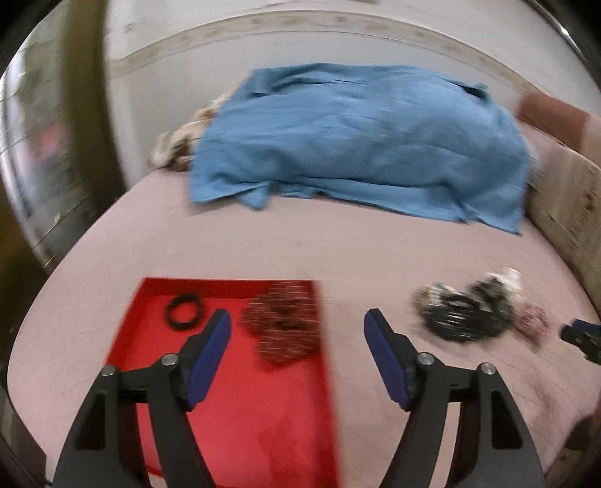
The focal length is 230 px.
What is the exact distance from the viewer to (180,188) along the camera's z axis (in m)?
0.540

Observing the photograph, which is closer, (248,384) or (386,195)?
(248,384)

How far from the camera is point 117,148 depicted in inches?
28.86

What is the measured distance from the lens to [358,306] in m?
0.291

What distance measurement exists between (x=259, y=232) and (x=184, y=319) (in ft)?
0.683

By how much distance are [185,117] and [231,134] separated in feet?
1.509

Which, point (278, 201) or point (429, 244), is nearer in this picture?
point (429, 244)

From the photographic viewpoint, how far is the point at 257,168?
0.507 m

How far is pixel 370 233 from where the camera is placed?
41.9 centimetres

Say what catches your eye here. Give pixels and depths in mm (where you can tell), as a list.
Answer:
- patterned fabric (176, 142): 565 mm
- blue cloth (357, 142): 467 mm
- black ring band (184, 307)
- dark red scrunchie (284, 326): 230 mm
- red tray (233, 405): 183 mm
- wooden headboard (567, 198)

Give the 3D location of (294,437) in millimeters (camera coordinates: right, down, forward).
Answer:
(-4, 171, 162)

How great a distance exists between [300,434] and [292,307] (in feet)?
0.451

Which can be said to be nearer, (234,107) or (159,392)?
(159,392)

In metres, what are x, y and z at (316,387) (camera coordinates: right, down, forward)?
(0.018, 0.136, 0.203)

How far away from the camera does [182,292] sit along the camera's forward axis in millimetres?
276

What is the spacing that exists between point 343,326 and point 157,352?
228mm

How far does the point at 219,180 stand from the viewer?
515 millimetres

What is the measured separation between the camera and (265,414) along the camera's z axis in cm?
17.8
